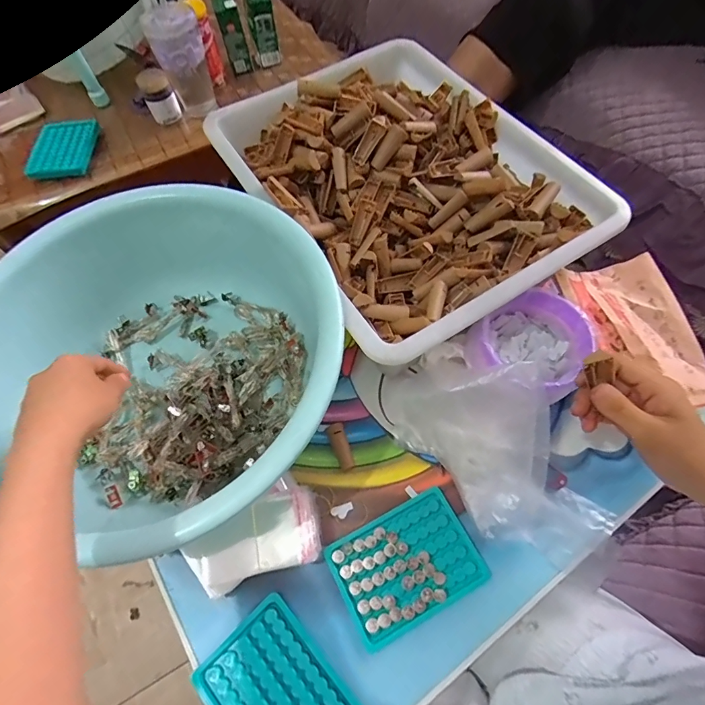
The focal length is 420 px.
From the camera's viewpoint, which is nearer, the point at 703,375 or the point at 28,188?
the point at 703,375

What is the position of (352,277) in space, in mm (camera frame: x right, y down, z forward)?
(0, -85, 473)

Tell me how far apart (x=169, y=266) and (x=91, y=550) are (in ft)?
1.060

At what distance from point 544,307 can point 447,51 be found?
891mm

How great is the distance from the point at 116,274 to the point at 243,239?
0.534 feet

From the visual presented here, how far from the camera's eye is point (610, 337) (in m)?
0.440

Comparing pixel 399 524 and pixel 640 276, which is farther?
pixel 640 276

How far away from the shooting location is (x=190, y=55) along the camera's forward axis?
65.5cm

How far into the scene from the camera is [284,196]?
0.451m

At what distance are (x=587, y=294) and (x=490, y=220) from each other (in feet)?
0.460

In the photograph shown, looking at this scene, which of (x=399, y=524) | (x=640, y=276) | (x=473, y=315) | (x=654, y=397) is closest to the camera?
(x=654, y=397)

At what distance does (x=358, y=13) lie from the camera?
4.799ft

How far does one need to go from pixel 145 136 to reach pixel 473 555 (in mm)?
810

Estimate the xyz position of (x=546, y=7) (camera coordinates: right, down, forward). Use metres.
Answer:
(0.382, -0.679, 0.820)

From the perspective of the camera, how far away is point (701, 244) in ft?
2.404

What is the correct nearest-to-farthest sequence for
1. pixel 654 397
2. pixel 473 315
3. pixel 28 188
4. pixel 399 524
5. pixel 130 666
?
pixel 654 397, pixel 473 315, pixel 399 524, pixel 28 188, pixel 130 666

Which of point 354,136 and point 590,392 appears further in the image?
point 354,136

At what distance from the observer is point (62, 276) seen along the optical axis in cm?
45.9

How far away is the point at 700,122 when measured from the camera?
0.715 m

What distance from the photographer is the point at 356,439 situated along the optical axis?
1.514ft

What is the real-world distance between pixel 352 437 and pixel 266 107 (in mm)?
429

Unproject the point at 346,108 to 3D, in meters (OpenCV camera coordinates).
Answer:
(-0.007, -0.289, 0.494)

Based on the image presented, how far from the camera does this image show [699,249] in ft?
2.440
